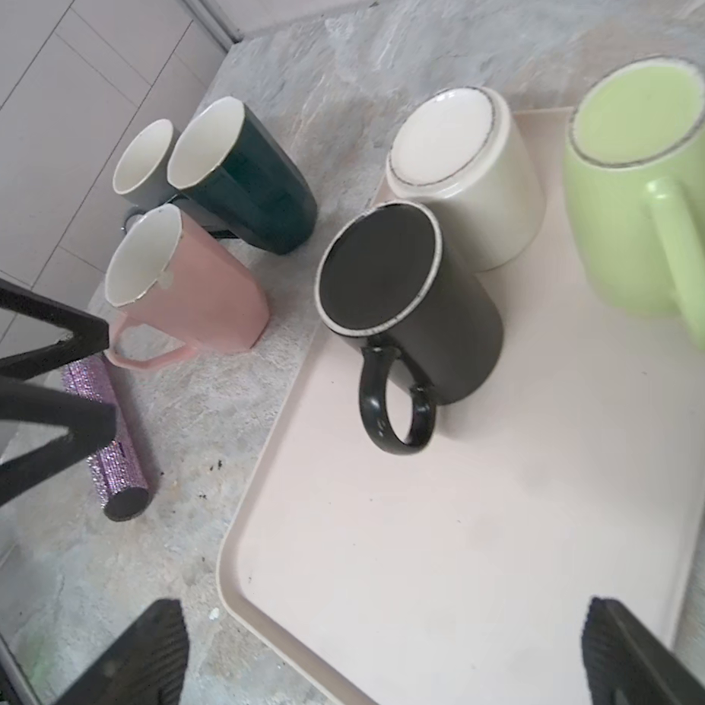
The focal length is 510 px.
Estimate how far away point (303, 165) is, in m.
0.530
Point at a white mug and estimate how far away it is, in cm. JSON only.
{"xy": [460, 166], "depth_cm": 29.0}
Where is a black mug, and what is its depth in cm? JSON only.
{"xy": [404, 299], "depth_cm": 25.5}
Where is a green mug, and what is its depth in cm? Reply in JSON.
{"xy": [652, 157], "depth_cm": 20.6}
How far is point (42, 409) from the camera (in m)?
0.172
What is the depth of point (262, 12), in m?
0.726
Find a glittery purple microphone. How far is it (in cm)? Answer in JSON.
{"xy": [115, 467], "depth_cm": 43.2}
